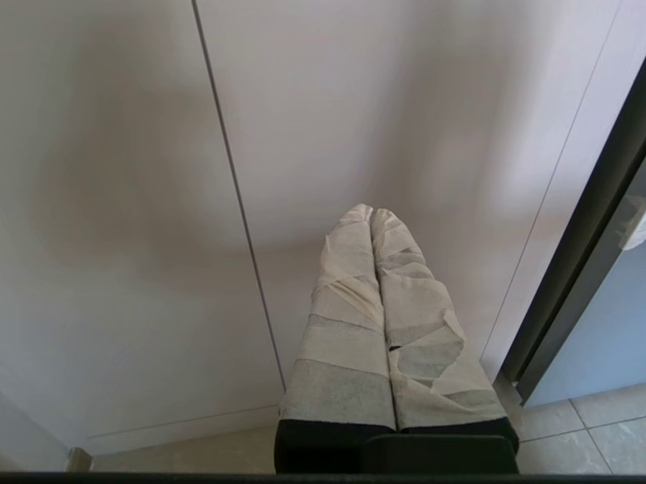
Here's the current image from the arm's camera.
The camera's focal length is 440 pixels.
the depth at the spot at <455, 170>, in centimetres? The depth of the spot at <455, 170> is 59.6 centimeters.
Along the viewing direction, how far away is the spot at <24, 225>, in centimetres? The camera depth at the spot at <24, 225> is 52.5 centimeters.
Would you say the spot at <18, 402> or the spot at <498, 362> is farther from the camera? Out of the spot at <18, 402> and the spot at <498, 362>, the one further from the camera is the spot at <498, 362>.
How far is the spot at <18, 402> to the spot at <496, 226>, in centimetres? The Euclidean distance from the spot at <18, 402> to the spot at <496, 226> measures 85.4 centimeters.
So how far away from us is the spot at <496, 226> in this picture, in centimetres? The camera depth at the spot at <496, 226> is 69.2 centimeters.
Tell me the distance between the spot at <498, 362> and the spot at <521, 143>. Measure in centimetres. The real-world distance between the spot at <498, 362> and the spot at <521, 143> is approximately 63.0 centimeters.
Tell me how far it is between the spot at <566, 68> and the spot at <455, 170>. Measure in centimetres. The distance separating the spot at <566, 68> and the spot at <455, 170> is roughly 17.2 centimeters.
